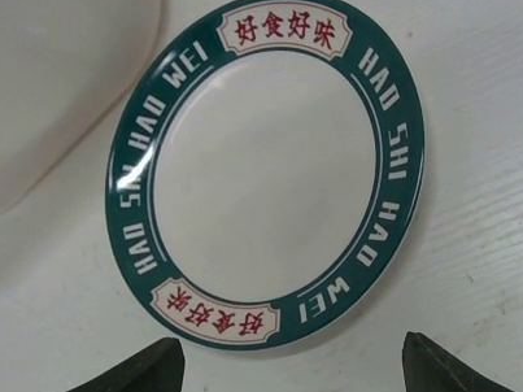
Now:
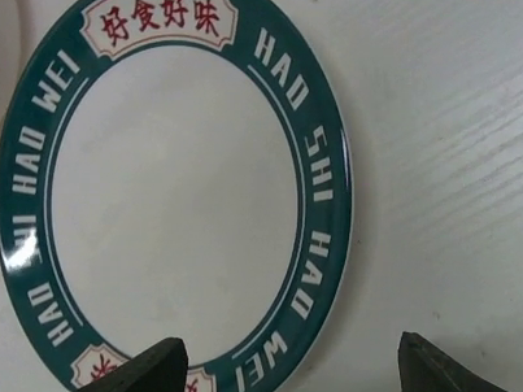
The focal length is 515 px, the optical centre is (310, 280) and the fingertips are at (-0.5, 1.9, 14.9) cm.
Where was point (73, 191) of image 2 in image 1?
[179, 151]
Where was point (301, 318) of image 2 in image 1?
[365, 266]
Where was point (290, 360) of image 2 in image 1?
[350, 297]
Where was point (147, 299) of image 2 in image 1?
[228, 244]
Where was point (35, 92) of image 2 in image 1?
[166, 70]
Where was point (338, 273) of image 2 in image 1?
[401, 234]
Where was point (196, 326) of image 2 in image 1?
[268, 268]
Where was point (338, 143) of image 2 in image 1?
[417, 137]
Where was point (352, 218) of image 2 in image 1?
[419, 194]
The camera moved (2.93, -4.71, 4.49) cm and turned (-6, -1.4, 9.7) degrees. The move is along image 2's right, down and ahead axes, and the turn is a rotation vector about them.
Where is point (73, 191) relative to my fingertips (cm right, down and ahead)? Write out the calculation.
Same point in image 1: (179, 151)
Lens distortion: small
Without the rotation = (179, 151) rotated by (6, 1.4, -9.7) degrees = (164, 117)
Disparity in x = 164 − 73 = 91 px
Pixels from centre = 164 − 310 = -146 px
Depth = (focal length × move right − pixels from centre × move ahead) ÷ disparity = (515 × 2.93 − (-146) × 4.49) ÷ 91 = (1508.95 − (-655.54)) ÷ 91 = 2164.49 ÷ 91 = 23.8 cm
Right of the camera = (x − centre x) × depth ÷ focal length = (73 − 310) × 23.8 ÷ 515 = -11.0 cm
Down from the camera = (y − centre y) × depth ÷ focal length = (191 − 280) × 23.8 ÷ 515 = -4.1 cm
From the fingertips = (right, down, depth) − fingertips = (-11.0, -4.1, 23.8) − (-0.5, 1.9, 14.9) = (-10.5, -6.0, 8.9) cm
Is that point where the fingertips would close? no
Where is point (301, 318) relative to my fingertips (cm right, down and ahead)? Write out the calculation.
Same point in image 1: (365, 266)
Lens distortion: small
Without the rotation = (365, 266) rotated by (6, 1.4, -9.7) degrees = (371, 202)
Disparity in y = 202 − 318 = -116 px
Pixels from centre = 202 − 280 = -78 px
Depth = (focal length × move down − pixels from centre × move ahead) ÷ disparity = (515 × (-4.71) − (-78) × 4.49) ÷ (-116) = (-2425.65 − (-350.22)) ÷ (-116) = -2075.43 ÷ (-116) = 17.9 cm
Right of the camera = (x − centre x) × depth ÷ focal length = (301 − 310) × 17.9 ÷ 515 = -0.3 cm
Down from the camera = (y − centre y) × depth ÷ focal length = (318 − 280) × 17.9 ÷ 515 = 1.3 cm
From the fingertips = (right, down, depth) − fingertips = (-0.3, 1.3, 17.9) − (-0.5, 1.9, 14.9) = (0.2, -0.6, 3.0) cm
Is that point where the fingertips would close? no
